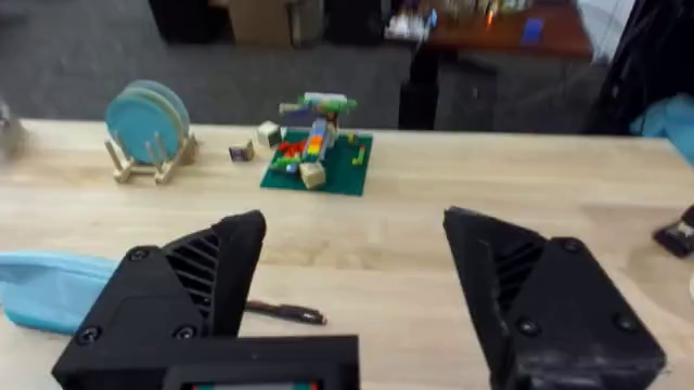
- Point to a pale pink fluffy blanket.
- I don't see the pale pink fluffy blanket anywhere in the frame.
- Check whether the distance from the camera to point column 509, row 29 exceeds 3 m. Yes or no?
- No.
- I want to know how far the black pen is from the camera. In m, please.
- 0.45 m.
